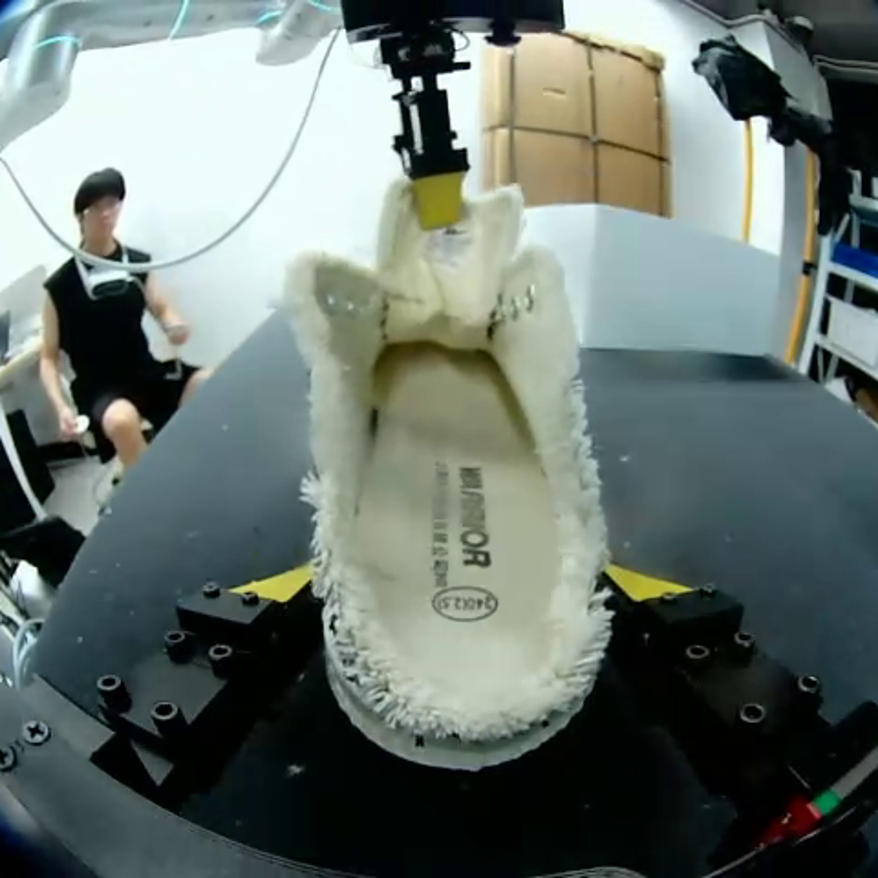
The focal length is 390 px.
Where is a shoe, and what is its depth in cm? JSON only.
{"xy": [452, 492], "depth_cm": 13.0}
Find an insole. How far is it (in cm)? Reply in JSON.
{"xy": [452, 538], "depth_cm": 11.7}
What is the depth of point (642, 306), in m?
0.346
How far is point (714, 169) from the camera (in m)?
1.013
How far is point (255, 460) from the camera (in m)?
0.190
